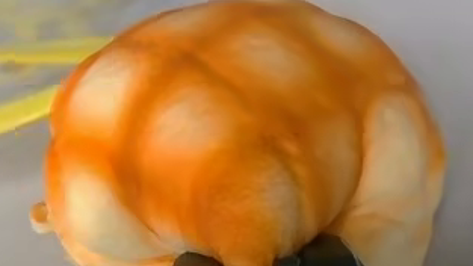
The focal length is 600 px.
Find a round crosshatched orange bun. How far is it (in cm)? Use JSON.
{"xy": [239, 136], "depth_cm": 8.0}
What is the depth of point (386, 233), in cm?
9.5
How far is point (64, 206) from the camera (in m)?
0.10
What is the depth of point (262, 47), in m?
0.09
